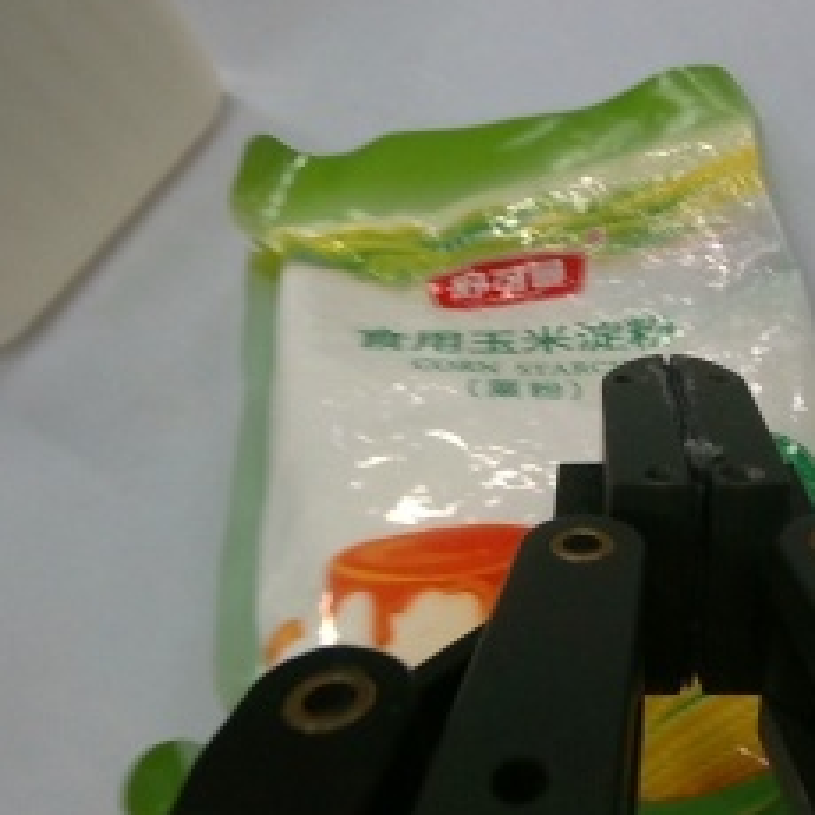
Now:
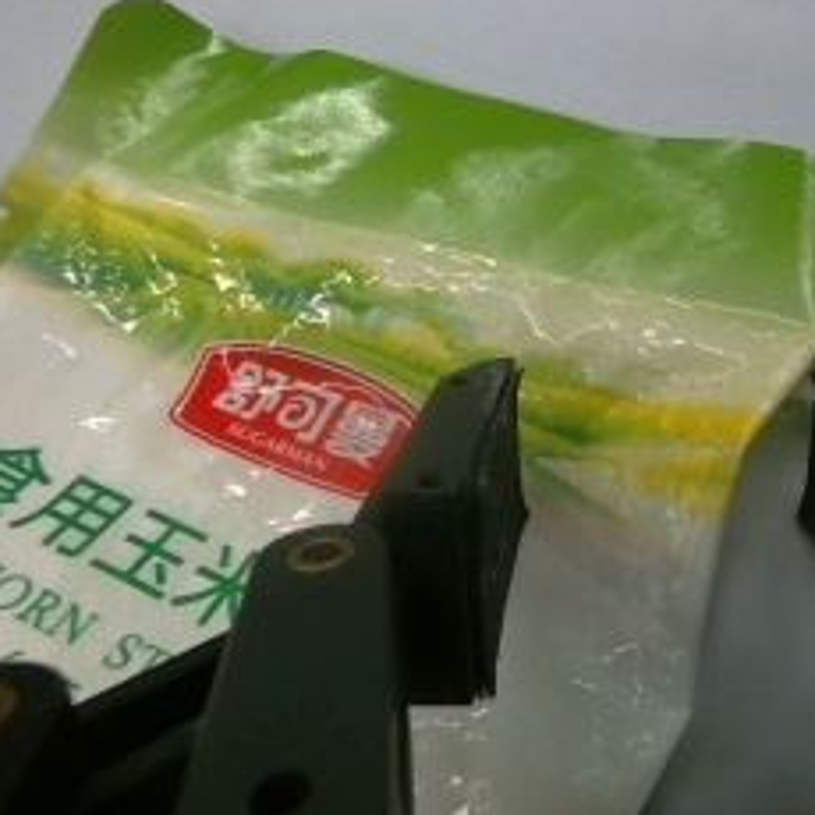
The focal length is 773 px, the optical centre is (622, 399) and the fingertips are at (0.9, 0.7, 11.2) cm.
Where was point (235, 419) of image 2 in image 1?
[473, 298]
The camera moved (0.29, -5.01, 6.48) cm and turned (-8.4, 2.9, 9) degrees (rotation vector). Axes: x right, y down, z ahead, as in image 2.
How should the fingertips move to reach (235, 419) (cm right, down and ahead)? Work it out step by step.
In image 1: (473, 298)
Lens distortion: small
Without the rotation = (473, 298) rotated by (8.4, -2.9, -9) degrees = (403, 207)
Parallax in y = 207 - 419 = -212 px
Pixels from centre = 207 - 399 = -192 px
Depth = (focal length * move down - pixels from centre * move ahead) / parallax = (773 * (-5.01) - (-192) * 6.48) / (-212) = (-3872.73 - (-1244.16)) / (-212) = -2628.57 / (-212) = 12.4 cm
Right of the camera = (x - centre x) * depth / focal length = (235 - 622) * 12.4 / 773 = -6.2 cm
Down from the camera = (y - centre y) * depth / focal length = (419 - 399) * 12.4 / 773 = 0.3 cm
From the fingertips = (right, down, depth) - fingertips = (-6.2, 0.3, 12.4) - (0.9, 0.7, 11.2) = (-7.1, -0.4, 1.2) cm
Would closing now pinch that exact spot? no
